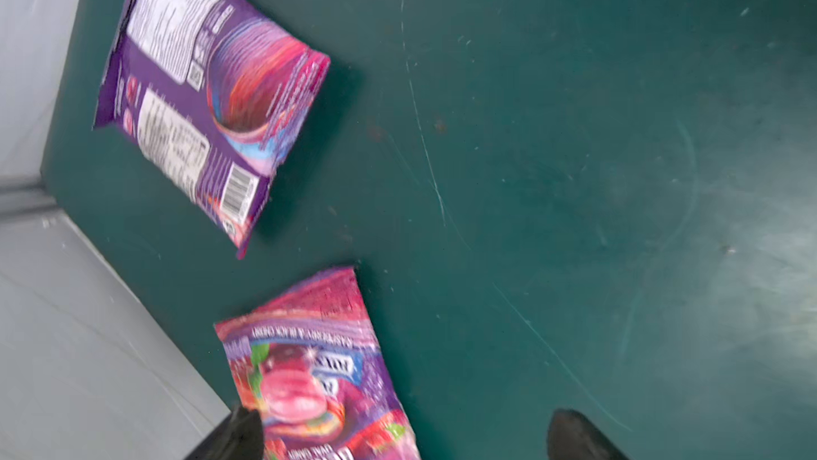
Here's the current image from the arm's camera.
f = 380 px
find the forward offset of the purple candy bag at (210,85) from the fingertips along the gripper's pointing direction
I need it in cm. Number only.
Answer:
16.9
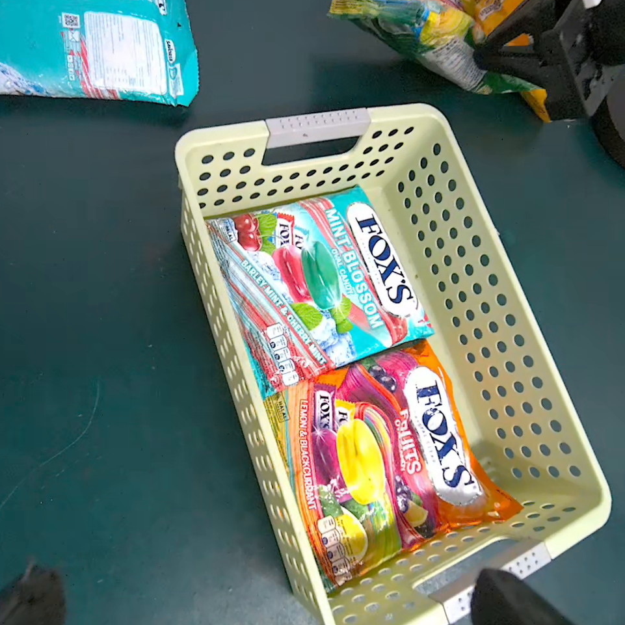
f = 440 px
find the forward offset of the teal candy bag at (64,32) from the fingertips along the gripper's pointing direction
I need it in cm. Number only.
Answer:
33.1
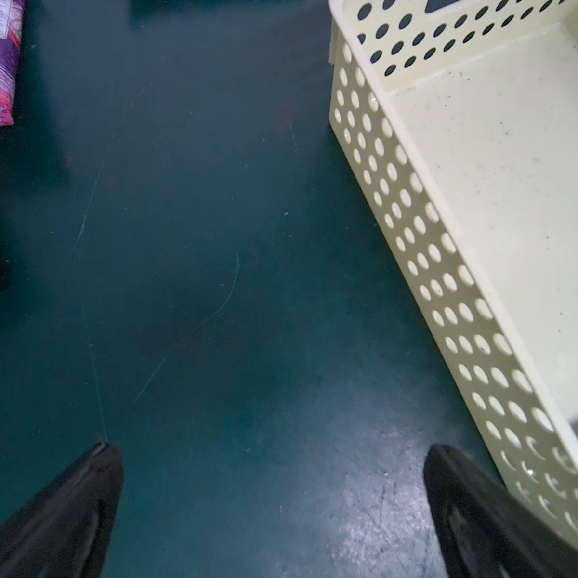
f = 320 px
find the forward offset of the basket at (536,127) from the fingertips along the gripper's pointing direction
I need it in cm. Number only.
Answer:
17.6
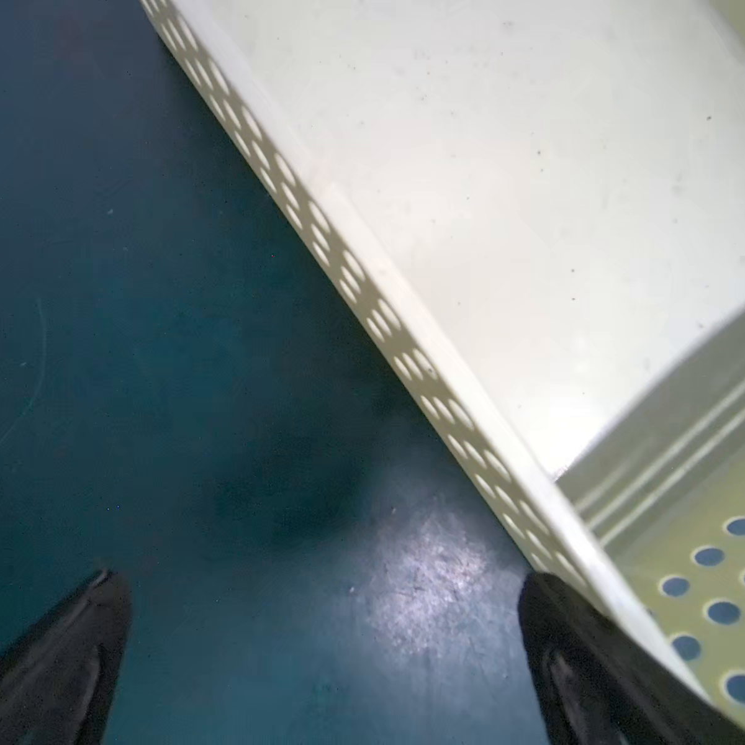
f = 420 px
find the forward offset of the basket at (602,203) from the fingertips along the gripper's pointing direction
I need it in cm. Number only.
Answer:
10.6
